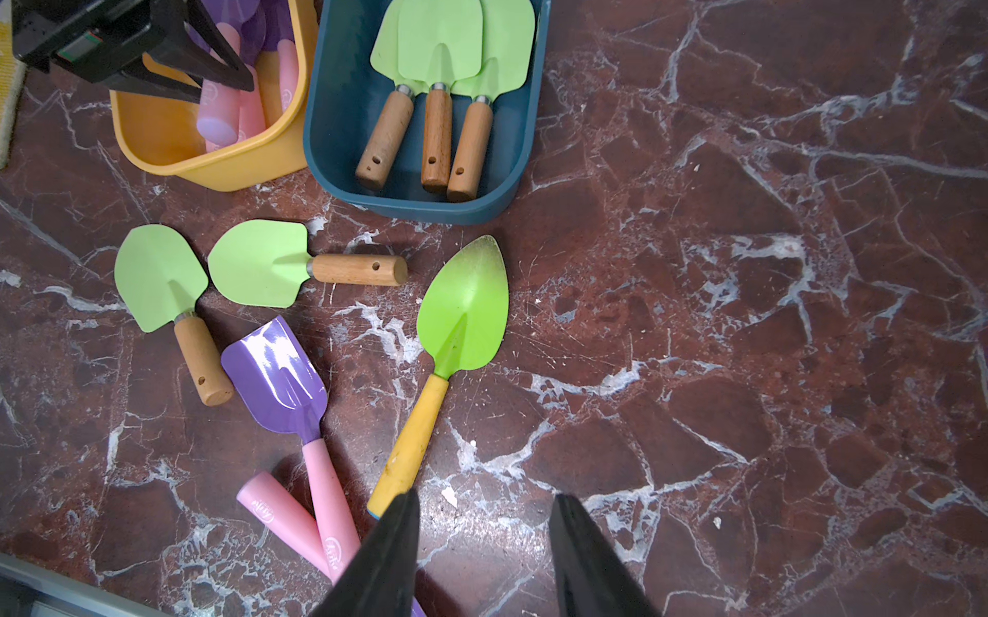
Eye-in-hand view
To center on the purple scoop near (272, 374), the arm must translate left.
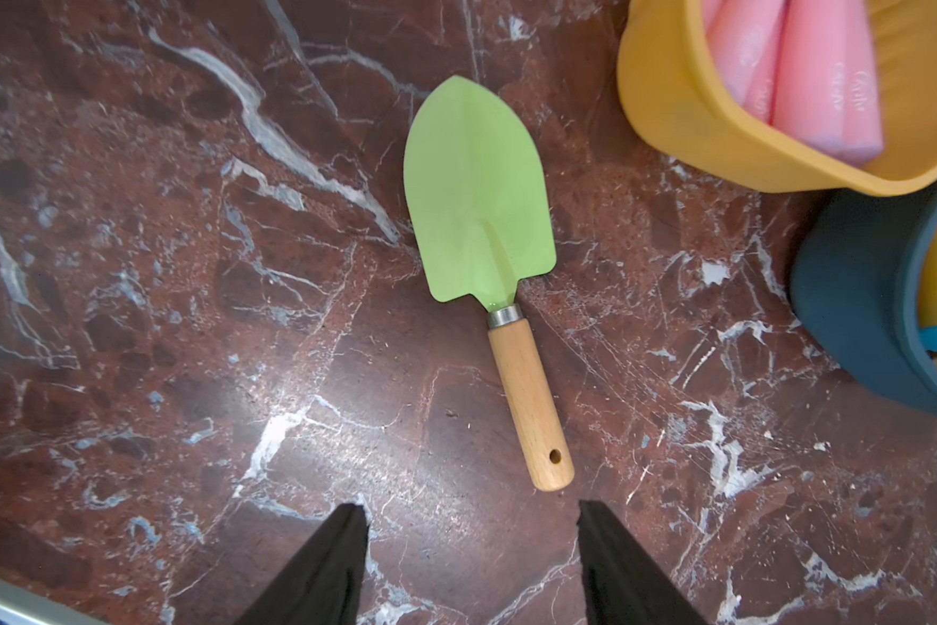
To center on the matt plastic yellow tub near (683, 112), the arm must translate right.
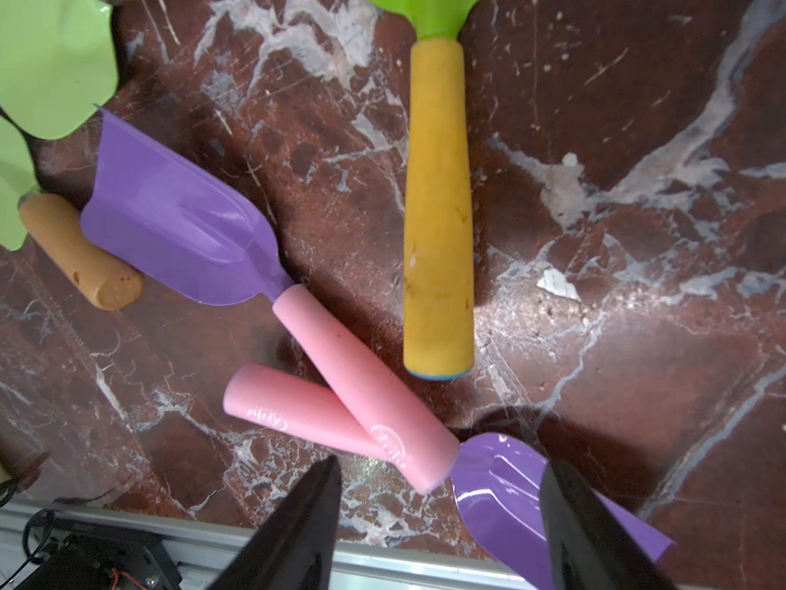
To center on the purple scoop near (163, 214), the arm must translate left.
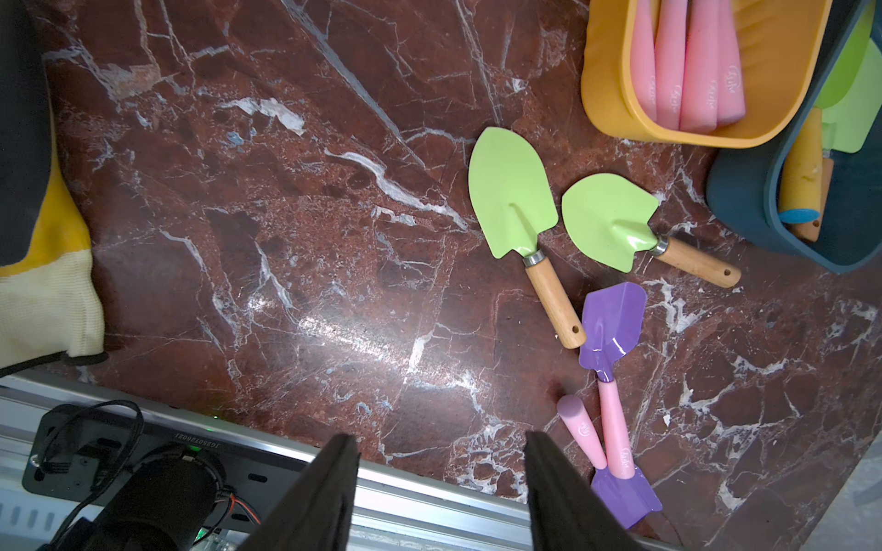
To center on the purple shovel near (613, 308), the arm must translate right.
